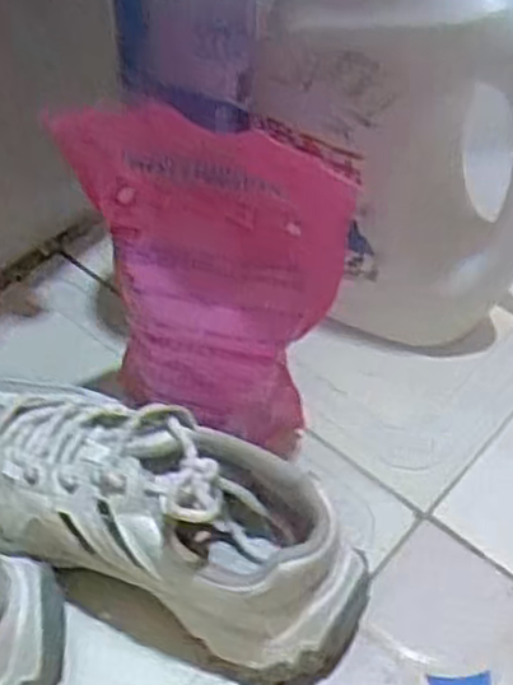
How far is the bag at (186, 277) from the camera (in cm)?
46.2
